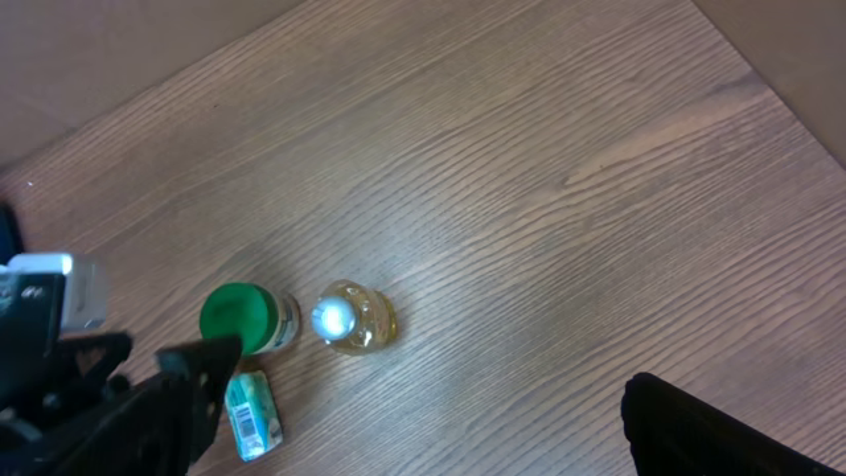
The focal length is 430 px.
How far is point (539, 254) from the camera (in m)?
0.46
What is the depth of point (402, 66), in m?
0.52
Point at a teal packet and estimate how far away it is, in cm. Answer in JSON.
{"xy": [251, 409], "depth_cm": 40.1}
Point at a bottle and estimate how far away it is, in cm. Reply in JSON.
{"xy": [353, 317], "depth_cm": 37.2}
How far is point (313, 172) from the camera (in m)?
0.50
